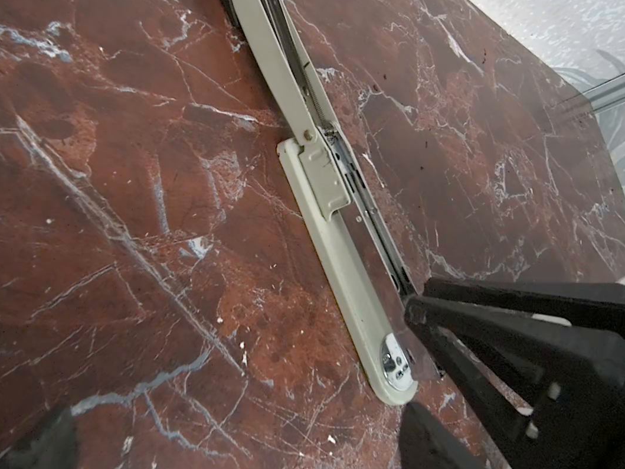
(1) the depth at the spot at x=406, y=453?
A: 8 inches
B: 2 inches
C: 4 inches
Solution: C
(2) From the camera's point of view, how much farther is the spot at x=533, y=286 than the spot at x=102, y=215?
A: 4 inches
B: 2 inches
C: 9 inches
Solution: B
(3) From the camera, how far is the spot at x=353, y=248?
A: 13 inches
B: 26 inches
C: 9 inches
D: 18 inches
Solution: C
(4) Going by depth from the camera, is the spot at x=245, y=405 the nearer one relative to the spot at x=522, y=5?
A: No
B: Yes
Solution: B
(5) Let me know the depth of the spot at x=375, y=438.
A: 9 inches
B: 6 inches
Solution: A
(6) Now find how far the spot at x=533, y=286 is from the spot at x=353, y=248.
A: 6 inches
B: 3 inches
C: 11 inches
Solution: B
